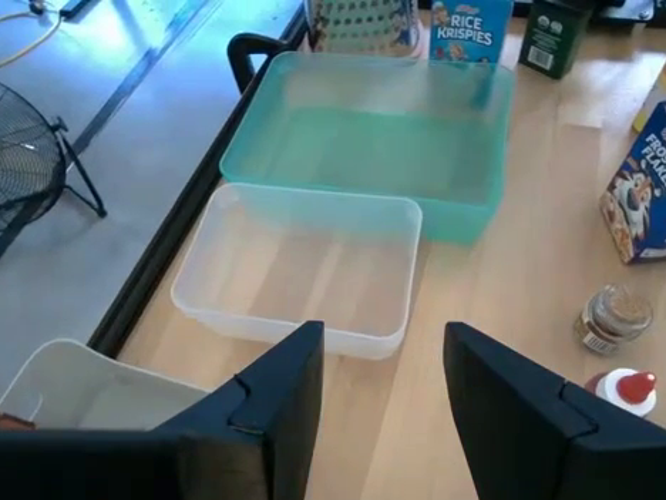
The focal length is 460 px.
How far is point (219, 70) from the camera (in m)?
2.044
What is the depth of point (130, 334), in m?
0.417
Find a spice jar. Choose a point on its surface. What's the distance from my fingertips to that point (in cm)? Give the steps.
Where the fingertips would meet: at (382, 341), depth ~ 11.0 cm
Spice jar: at (615, 318), depth ~ 32.6 cm
Ahead = object depth - fingertip depth = 32.6 - 11.0 = 21.6 cm
Right of the fingertips ~ 18.6 cm
Down from the fingertips ~ 2.2 cm
Total distance = sqrt(ahead**2 + right**2 + down**2) = sqrt(21.6**2 + 18.6**2 + 2.2**2) = 28.6 cm
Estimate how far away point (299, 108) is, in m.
0.549
